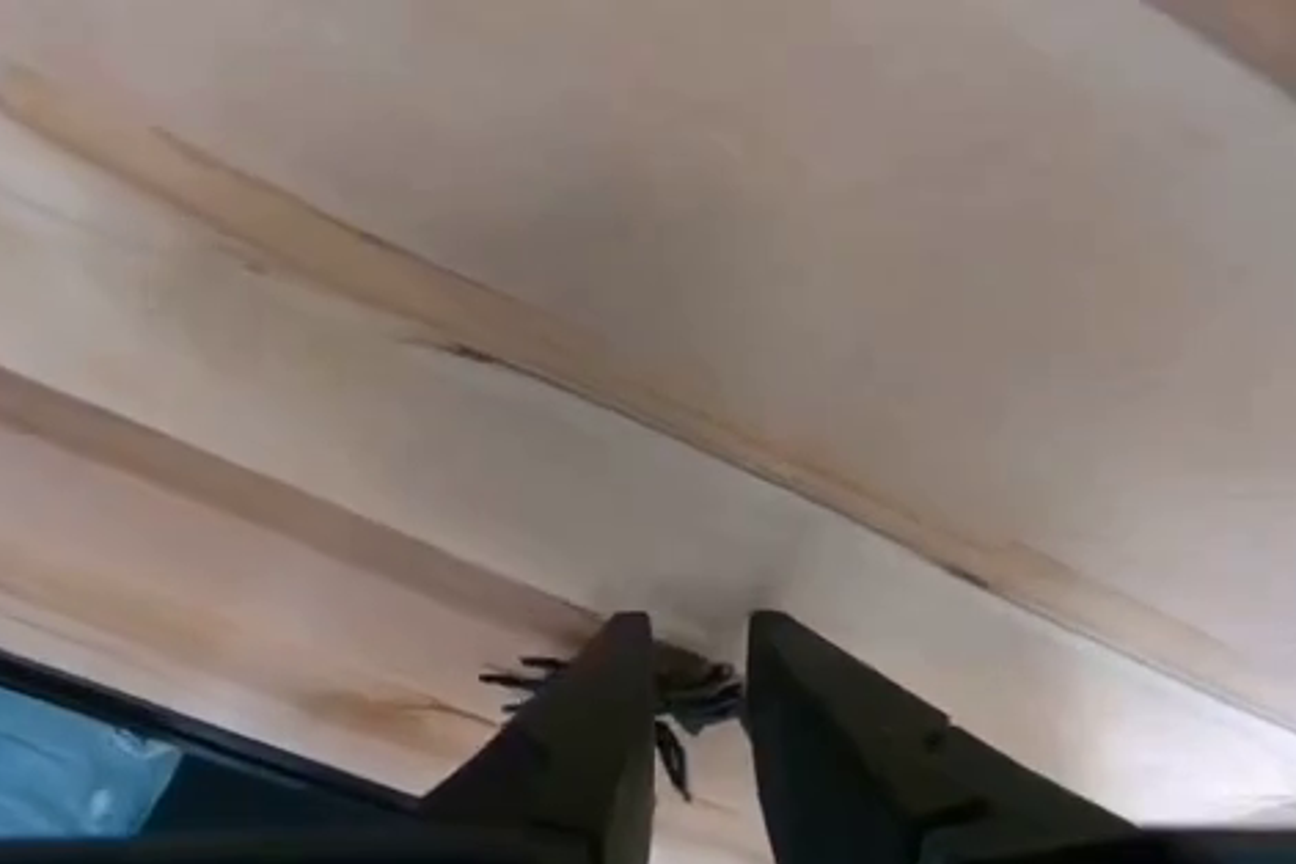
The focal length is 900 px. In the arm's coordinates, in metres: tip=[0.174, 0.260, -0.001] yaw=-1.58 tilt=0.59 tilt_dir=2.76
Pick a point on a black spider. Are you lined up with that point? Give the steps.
Black spider: at (686, 697)
Going straight down, the gripper lands at: (721, 617)
Offset right in the picture ≈ -0.003 m
Offset up in the picture ≈ -0.022 m
Picture right, in the arm's axes = (cos(yaw), sin(yaw)) = (cos(-1.58), sin(-1.58)) = (-0.009, -1.000)
Picture up, in the arm's axes = (-sin(yaw), cos(yaw)) = (1.000, -0.009)
Move = offset right × picture right + offset up × picture up = -0.003 × (-0.009, -1.000) + (-0.022) × (1.000, -0.009) = (-0.022, 0.003) m
New position = tip + move = (0.174, 0.260) + (-0.022, 0.003) = (0.152, 0.263) m
Length of the move = √((-0.022)² + 0.003²) = 0.022 m
Lined up (within 0.02 m)? 0.022 ≥ 0.02, so no
